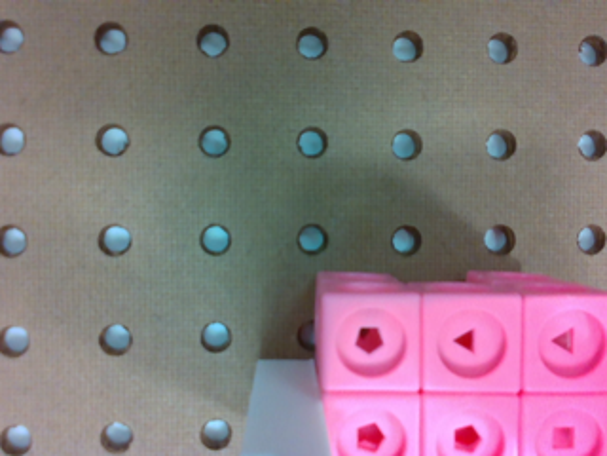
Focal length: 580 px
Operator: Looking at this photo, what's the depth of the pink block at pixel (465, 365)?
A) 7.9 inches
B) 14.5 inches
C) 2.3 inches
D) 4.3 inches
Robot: D)
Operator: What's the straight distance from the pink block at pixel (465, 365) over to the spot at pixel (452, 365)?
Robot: 0.1 inches
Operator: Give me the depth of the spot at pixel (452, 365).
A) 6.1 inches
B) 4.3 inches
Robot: B)
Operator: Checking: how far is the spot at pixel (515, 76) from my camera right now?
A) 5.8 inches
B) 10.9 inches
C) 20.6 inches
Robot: A)
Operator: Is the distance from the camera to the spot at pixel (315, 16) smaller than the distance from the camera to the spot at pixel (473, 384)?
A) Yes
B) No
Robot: B)
